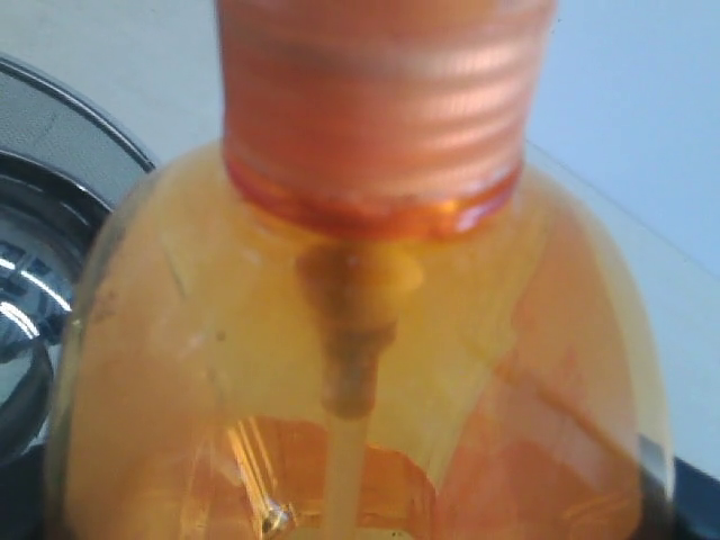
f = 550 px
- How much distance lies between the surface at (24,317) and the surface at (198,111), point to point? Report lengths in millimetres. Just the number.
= 184
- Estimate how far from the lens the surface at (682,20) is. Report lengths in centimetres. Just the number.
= 42.6
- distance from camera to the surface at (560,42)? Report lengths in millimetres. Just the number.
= 464
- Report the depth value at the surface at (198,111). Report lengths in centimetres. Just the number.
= 35.9
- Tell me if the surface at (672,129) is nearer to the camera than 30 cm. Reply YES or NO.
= NO
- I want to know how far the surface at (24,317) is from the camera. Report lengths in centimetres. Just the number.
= 21.8
